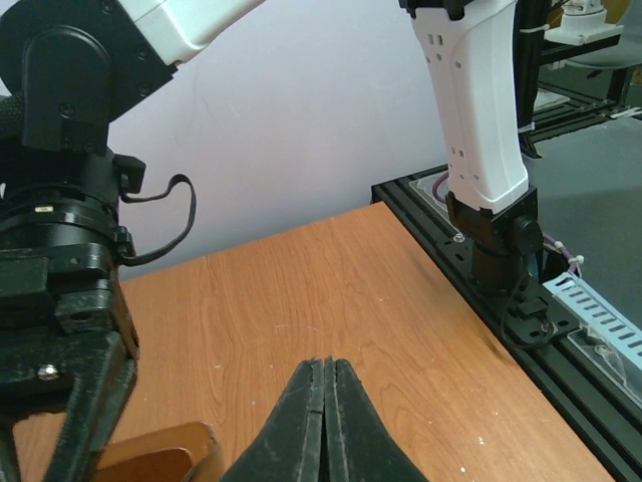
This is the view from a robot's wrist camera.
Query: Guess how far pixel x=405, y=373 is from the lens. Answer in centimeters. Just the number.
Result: 42.4
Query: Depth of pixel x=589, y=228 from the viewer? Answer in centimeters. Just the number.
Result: 54.6
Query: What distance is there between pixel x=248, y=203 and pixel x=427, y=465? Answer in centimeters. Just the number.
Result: 49.5
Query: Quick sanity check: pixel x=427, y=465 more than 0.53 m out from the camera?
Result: no
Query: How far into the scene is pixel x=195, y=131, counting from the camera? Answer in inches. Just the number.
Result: 24.2
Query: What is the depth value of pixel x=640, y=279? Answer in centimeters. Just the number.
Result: 46.1
